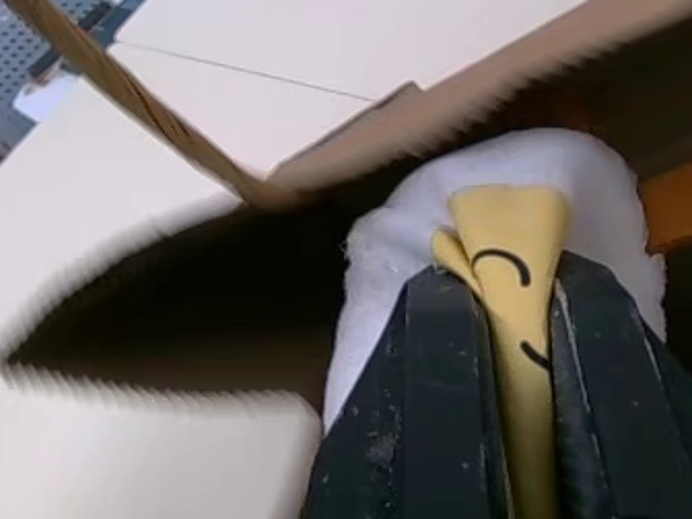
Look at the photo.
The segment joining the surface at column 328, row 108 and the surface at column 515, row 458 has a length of 344 millimetres.
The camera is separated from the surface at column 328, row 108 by 403 millimetres.
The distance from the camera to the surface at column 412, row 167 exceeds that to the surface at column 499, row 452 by 58 millimetres.
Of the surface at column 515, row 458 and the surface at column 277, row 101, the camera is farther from the surface at column 277, row 101.
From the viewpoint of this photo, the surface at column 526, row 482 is 71 millimetres away.
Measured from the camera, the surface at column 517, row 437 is 73 millimetres away.
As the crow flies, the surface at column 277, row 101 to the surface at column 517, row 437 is 378 millimetres.
